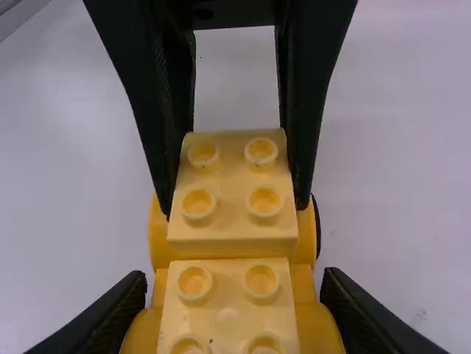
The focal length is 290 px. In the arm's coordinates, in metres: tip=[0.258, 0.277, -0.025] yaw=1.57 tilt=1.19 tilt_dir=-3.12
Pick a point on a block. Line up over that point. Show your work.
Block: pixel (228, 306)
Spot straight below the gripper: (238, 286)
Error right in the picture ≈ -0.001 m
Error up in the picture ≈ -0.014 m
Picture right, in the arm's axes = (cos(yaw), sin(yaw)) = (cos(1.57), sin(1.57)) = (0.001, 1.000)
Picture up, in the arm's axes = (-sin(yaw), cos(yaw)) = (-1.000, 0.001)
Move = error right * picture right + error up * picture up = -0.001 * (0.001, 1.000) + (-0.014) * (-1.000, 0.001) = (0.014, -0.001) m
Target = tip + move = (0.258, 0.277) + (0.014, -0.001) = (0.272, 0.276) m
Distance to move = sqrt(0.014^2 + (-0.001)^2) = 0.014 m
Lined up before moving (within 0.02 m)? 0.014 < 0.02, so yes
